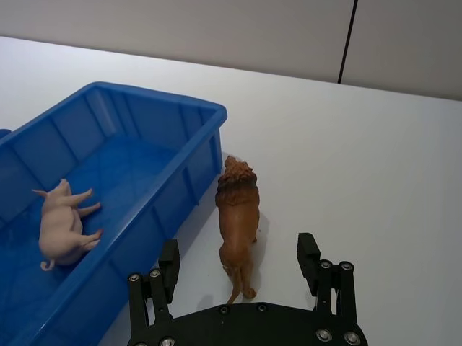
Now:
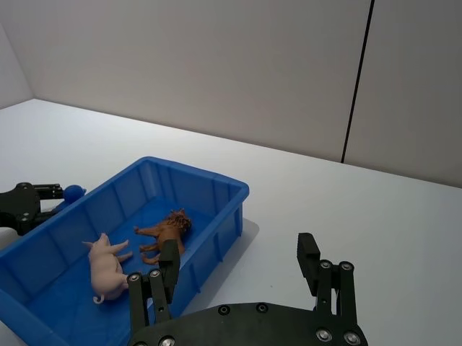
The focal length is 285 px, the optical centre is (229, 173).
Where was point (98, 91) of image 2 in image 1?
[37, 14]
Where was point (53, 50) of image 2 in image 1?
out of view
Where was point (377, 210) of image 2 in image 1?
[381, 133]
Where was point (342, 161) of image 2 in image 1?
[339, 80]
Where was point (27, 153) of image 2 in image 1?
out of view
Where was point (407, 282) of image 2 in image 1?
[420, 212]
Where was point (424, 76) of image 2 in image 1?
out of view
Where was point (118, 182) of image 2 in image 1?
[59, 115]
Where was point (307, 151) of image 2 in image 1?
[295, 71]
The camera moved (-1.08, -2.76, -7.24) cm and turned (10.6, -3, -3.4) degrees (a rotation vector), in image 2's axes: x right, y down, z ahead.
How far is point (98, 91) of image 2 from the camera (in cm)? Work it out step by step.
Match in image 1: (37, 14)
Lens distortion: small
With the camera's turn undone = (37, 14) rotated by (-10.6, 3, 3.4) degrees = (79, 72)
Disparity in x = 79 − 98 = -19 px
Pixels from centre = 79 − 229 = -150 px
Depth = (focal length × move right − pixels from centre × move ahead) ÷ disparity = (285 × (-1.08) − (-150) × (-7.24)) ÷ (-19) = (-307.8 − 1086) ÷ (-19) = -1393.8 ÷ (-19) = 73.4 cm
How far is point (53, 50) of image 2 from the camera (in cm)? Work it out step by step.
Match in image 1: out of view, so can't triangulate
Depth by eye ≈ 73.3 cm
